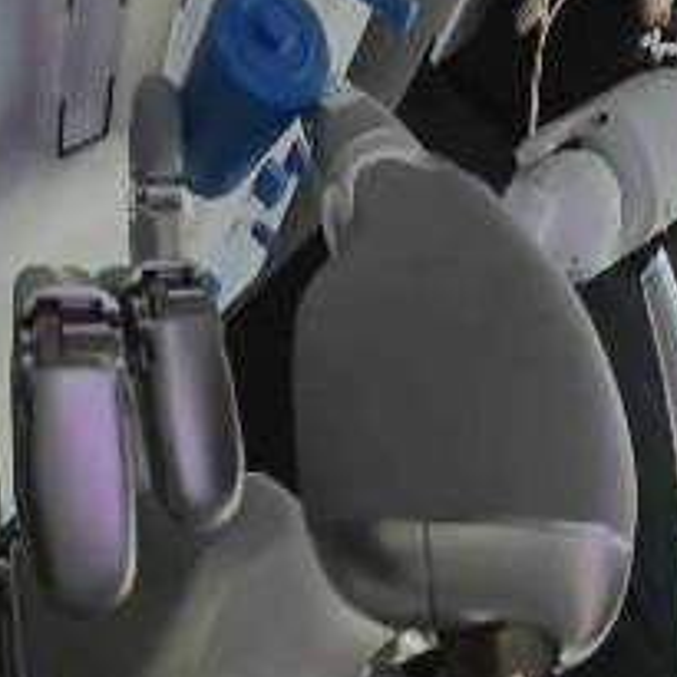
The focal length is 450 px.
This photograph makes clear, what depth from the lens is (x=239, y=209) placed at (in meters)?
0.29

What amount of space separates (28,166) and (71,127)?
0.071ft

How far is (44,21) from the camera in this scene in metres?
0.08

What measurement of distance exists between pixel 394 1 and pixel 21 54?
0.584 feet

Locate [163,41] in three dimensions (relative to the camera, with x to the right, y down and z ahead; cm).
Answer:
(-4.9, -6.8, 10.8)

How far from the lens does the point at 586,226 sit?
0.34 m

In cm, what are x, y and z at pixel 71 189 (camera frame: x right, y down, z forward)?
(-9.1, -3.9, 13.0)

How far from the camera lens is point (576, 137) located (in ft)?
1.17

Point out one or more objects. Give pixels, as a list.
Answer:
- short blue cylinder (249, 77)

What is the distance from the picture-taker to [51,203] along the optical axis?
4.91 inches

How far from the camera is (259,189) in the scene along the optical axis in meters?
0.27

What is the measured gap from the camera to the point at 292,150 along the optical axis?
296 millimetres

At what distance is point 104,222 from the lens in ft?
0.52

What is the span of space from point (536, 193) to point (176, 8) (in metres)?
0.32
